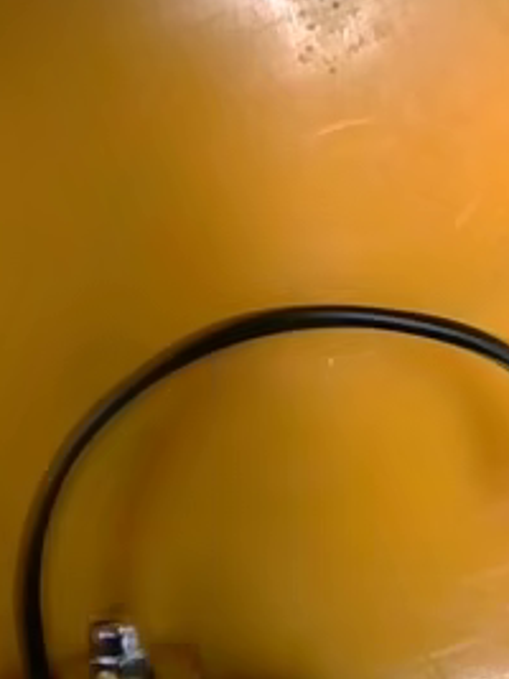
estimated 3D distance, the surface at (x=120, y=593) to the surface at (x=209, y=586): 0.9 centimetres
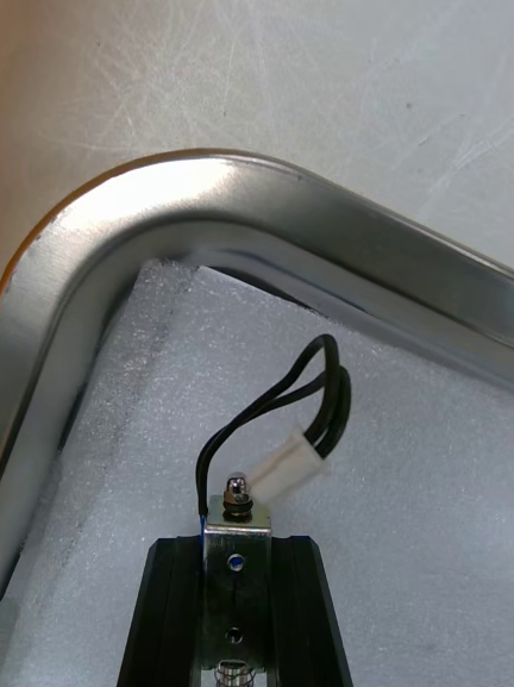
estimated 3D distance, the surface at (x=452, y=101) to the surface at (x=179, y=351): 8.4 centimetres
